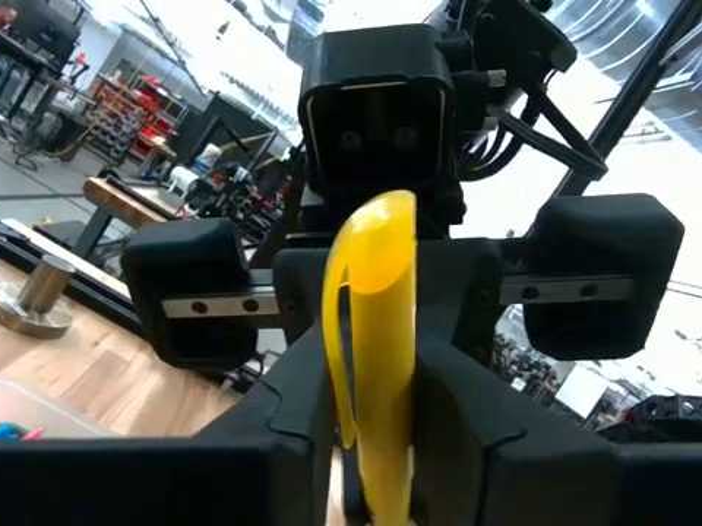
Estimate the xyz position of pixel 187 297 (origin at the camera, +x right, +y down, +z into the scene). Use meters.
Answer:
(-0.061, 0.013, 0.174)

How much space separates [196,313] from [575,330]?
0.475 feet

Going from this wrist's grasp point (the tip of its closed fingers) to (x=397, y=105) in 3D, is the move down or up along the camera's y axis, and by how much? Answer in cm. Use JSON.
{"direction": "up", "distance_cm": 7.1}

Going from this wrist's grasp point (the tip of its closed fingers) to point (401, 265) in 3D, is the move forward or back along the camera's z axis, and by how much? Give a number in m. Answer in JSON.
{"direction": "back", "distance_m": 0.022}

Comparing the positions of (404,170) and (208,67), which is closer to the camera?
(404,170)

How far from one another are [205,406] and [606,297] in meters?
0.581

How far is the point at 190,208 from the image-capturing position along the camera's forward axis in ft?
7.051

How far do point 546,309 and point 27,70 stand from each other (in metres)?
5.778

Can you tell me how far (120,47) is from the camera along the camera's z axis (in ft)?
15.525

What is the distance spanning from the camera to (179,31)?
4764 millimetres

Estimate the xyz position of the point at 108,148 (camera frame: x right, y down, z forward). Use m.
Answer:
(-2.525, -1.197, 4.828)

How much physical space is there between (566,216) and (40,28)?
5797mm

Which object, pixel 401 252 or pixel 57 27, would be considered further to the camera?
pixel 57 27

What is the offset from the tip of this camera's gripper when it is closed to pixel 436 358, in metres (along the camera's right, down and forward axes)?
(0.010, -0.002, -0.020)

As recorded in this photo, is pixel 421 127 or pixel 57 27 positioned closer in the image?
pixel 421 127

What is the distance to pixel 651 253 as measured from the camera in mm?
155

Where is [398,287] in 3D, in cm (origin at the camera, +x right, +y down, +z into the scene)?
(0.9, 0.4, 8.7)

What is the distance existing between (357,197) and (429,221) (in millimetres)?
28

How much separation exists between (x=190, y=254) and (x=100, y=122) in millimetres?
5472

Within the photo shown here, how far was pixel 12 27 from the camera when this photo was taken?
14.507 ft

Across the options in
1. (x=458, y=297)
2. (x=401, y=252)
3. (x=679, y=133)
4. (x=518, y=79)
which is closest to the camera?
(x=401, y=252)

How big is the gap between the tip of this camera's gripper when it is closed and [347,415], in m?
0.019

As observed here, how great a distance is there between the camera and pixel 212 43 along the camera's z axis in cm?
480.3

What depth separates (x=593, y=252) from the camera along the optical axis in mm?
160

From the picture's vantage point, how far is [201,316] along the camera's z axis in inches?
7.06

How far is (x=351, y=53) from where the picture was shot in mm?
162

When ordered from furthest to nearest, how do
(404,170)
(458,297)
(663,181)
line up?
(663,181) > (404,170) > (458,297)
